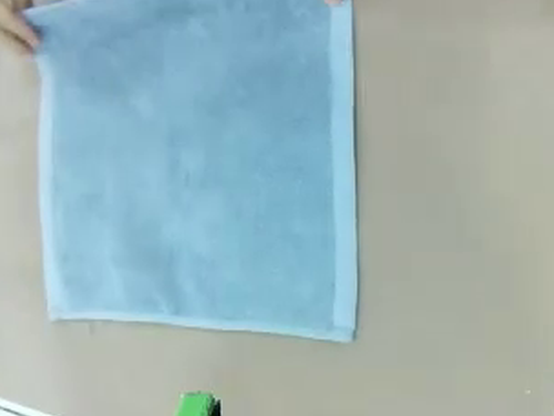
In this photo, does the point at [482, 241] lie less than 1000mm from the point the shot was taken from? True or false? true
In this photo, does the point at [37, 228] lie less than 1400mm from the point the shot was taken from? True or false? true
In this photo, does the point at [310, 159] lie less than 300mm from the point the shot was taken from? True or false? false
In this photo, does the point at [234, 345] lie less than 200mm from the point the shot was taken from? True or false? false
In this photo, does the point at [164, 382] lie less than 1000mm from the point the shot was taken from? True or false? true
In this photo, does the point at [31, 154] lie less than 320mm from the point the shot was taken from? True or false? false
